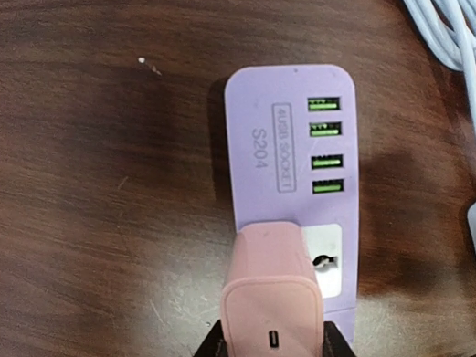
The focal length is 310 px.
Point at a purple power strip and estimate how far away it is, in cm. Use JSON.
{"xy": [270, 116], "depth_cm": 11.0}
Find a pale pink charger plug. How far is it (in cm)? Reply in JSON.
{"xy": [270, 299], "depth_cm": 7.5}
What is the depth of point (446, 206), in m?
0.166
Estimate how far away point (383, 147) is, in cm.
15.3
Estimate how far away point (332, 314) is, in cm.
12.6
